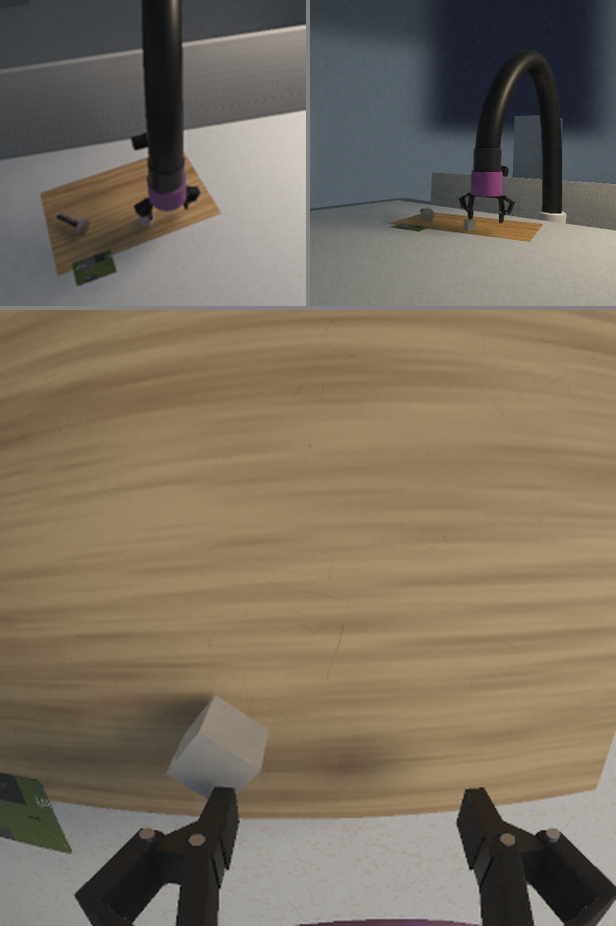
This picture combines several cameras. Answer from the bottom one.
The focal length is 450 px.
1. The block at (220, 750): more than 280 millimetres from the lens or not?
No.
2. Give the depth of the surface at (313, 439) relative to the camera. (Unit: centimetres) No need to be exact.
~13 centimetres.
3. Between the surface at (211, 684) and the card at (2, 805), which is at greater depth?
The card at (2, 805).
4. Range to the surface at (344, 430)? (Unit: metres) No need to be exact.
~0.13 metres.
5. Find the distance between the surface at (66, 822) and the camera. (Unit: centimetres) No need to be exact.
~19 centimetres.
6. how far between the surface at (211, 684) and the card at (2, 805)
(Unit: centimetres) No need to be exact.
~16 centimetres.
